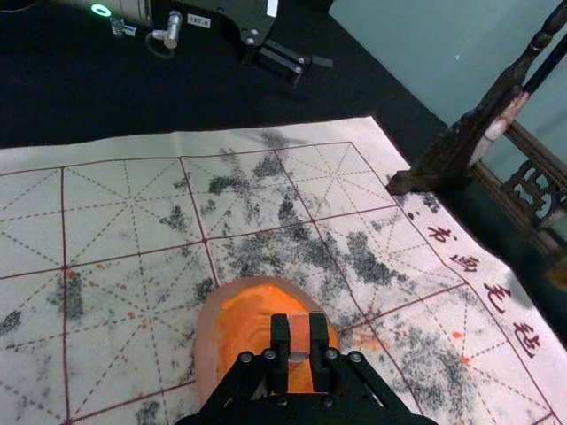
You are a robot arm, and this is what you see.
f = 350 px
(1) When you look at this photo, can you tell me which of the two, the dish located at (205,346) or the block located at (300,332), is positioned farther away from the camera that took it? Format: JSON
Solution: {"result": "dish"}
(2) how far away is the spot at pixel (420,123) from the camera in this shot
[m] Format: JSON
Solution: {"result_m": 0.462}
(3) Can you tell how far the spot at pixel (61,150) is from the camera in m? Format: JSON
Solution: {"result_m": 0.309}
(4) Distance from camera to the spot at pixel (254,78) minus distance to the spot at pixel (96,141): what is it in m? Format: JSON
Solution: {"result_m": 0.132}
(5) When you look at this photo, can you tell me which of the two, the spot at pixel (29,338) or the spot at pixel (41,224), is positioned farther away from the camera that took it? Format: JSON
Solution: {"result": "spot at pixel (41,224)"}
